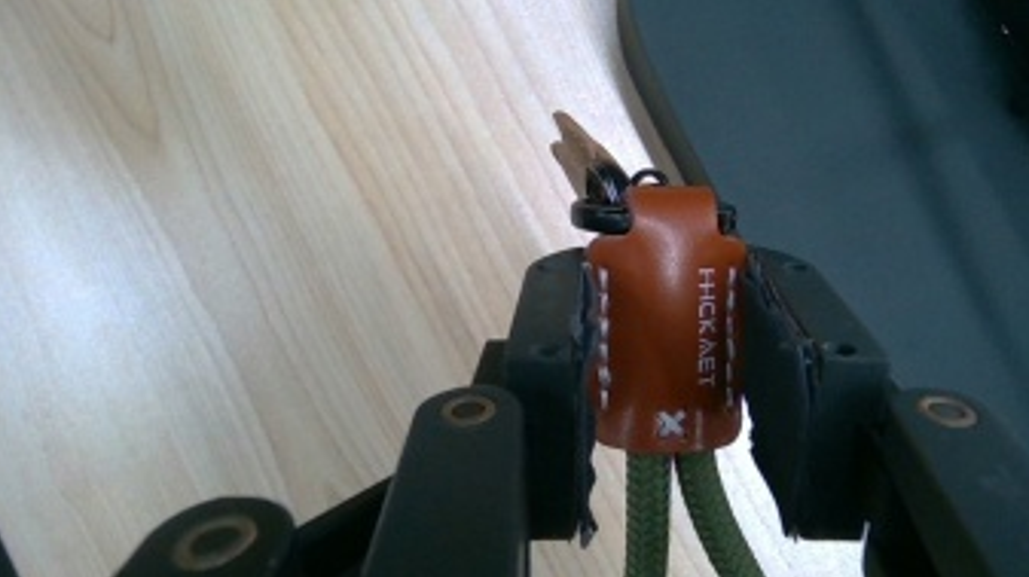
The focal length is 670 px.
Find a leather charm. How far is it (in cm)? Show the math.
Pixel: (667, 270)
Edges: (665, 187), (665, 453)
Span in pixels = 453 − 187 = 266 px
True span ≈ 3.4 cm
Distance from the camera = focal length × true span / span in pixels = 670 × 3.4 / 266 = 8.6 cm
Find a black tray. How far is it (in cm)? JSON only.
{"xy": [850, 32], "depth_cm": 26.6}
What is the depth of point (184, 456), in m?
0.23
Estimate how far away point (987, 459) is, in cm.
6.1
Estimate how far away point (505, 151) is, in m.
0.25
